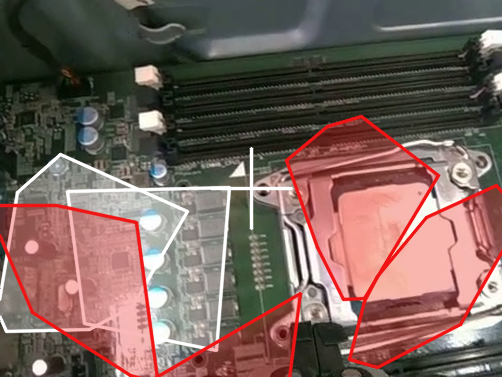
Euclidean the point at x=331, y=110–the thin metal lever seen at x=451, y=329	10.0 centimeters.
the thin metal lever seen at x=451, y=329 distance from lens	17.5 centimeters.
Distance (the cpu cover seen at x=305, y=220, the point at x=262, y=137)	3.9 centimeters.
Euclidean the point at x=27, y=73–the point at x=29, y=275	8.5 centimeters.
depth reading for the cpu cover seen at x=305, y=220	18.5 centimeters.
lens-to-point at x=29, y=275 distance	17.8 centimeters.
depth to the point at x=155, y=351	17.7 centimeters.
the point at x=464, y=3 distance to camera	18.9 centimeters.
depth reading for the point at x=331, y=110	19.7 centimeters.
